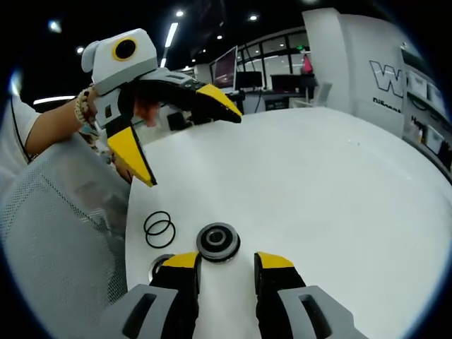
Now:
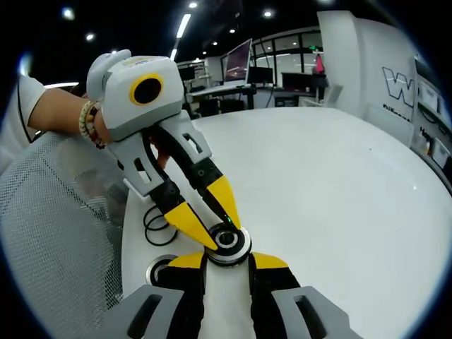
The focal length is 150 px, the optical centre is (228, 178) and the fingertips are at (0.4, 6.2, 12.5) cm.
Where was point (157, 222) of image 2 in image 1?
[157, 227]
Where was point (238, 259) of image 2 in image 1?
[229, 254]
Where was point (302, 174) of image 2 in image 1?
[291, 172]
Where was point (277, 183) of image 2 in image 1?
[267, 183]
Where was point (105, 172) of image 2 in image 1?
[104, 184]
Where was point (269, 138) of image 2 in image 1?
[259, 141]
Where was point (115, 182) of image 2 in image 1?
[114, 193]
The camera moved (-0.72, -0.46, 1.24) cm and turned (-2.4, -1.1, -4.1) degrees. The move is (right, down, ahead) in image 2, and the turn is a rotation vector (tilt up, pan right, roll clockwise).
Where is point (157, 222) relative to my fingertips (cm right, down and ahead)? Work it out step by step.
Same point in image 1: (157, 227)
Lens distortion: too large to triangulate
Estimated depth ≈ 16.5 cm
Right of the camera ≈ -8.7 cm
Down from the camera ≈ 5.4 cm
Offset = (right, down, depth) − fingertips = (-8.7, 5.4, 16.5) − (0.4, 6.2, 12.5) = (-9.1, -0.8, 4.0) cm
Between the fingers? no
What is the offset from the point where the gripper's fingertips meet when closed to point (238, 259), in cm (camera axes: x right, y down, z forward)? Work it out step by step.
Same point in image 1: (229, 254)
Lens distortion: significant, but it mostly cancels in the depth
Corrected for the turn = (229, 254) rotated by (2.4, 1.1, 4.1) degrees = (227, 246)
Parallax in y = 246 − 259 = -13 px
Pixels from centre = 246 − 178 = 68 px
Depth = (focal length × move down − pixels from centre × move ahead) ÷ parallax = (150 × (-0.46) − 68 × 1.24) ÷ (-13) = (-69 − 84.32) ÷ (-13) = -153.32 ÷ (-13) = 11.8 cm
Right of the camera ≈ 0.9 cm
Down from the camera ≈ 7.1 cm
Offset = (right, down, depth) − fingertips = (0.9, 7.1, 11.8) − (0.4, 6.2, 12.5) = (0.5, 0.9, -0.7) cm
Between the fingers? yes
